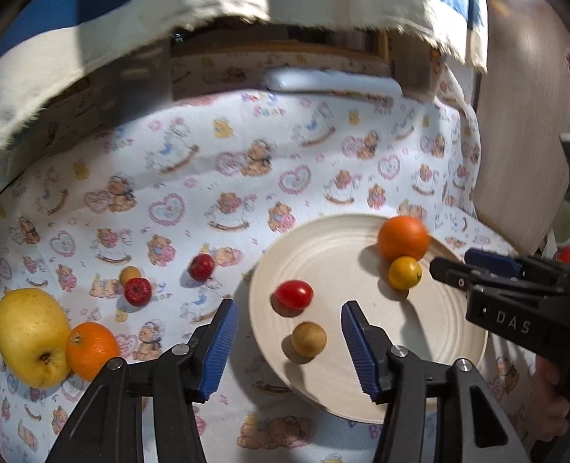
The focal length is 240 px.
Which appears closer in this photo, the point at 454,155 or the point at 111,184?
the point at 111,184

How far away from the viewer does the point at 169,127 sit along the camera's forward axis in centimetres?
16.0

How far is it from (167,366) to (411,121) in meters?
0.332

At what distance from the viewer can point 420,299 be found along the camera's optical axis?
6.84 inches

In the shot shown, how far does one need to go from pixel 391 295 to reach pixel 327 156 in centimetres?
15.2

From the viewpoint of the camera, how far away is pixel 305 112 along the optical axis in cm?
19.6

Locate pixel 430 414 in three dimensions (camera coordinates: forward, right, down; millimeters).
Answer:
(100, 101, 124)

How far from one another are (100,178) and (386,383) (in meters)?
0.233

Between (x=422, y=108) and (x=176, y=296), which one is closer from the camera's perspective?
(x=176, y=296)

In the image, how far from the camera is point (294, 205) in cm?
25.6

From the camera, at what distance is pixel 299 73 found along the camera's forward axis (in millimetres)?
178

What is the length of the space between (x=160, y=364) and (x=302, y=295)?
0.119 meters

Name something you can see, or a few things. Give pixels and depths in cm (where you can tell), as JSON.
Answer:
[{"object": "yellow apple", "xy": [30, 335]}, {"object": "small tan fruit", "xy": [130, 274], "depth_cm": 18.5}, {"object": "brown round fruit", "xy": [309, 339], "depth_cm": 13.6}, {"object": "small yellow fruit", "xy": [404, 273], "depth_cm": 17.4}, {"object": "cream plate", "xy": [434, 352], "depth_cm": 13.5}, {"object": "red cherry tomato", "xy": [294, 294], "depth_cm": 16.7}]

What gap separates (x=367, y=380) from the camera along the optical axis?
6.7 centimetres

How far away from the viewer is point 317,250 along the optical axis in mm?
218

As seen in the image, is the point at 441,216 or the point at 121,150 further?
the point at 441,216

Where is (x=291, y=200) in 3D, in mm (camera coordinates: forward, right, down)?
(253, 7, -34)

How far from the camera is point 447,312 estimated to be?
0.160 meters
